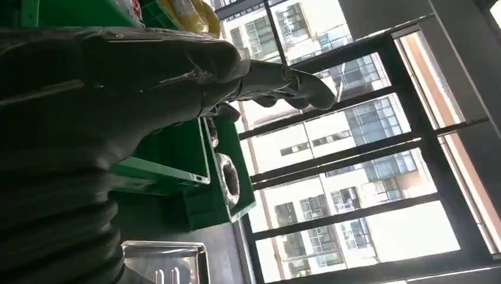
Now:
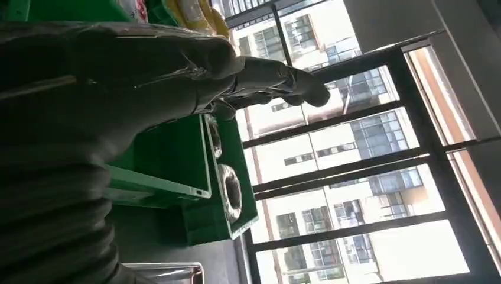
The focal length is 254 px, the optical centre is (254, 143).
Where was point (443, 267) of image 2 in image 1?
[436, 247]
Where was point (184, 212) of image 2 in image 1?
[185, 199]
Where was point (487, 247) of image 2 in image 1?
[477, 226]
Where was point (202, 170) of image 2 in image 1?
[201, 158]
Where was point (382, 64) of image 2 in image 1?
[374, 51]
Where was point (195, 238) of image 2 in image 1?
[197, 223]
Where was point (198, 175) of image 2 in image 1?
[197, 162]
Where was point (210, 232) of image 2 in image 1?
[210, 216]
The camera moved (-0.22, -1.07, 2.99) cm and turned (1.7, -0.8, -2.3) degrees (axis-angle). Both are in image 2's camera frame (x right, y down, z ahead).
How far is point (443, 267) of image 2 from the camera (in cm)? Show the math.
Match in image 1: (436, 247)
Lens distortion: small
Without the rotation = (436, 247) rotated by (-1.7, 0.8, 2.3) degrees = (439, 265)
Parallax in x = 439 - 443 = -4 px, too small to triangulate
Depth ≈ 196.9 cm
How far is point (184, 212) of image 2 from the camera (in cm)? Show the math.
Match in image 1: (185, 199)
Lens distortion: small
Without the rotation = (185, 199) rotated by (-1.7, 0.8, 2.3) degrees = (186, 204)
Parallax in y = 204 - 212 = -8 px, too small to triangulate
Depth ≈ 57.3 cm
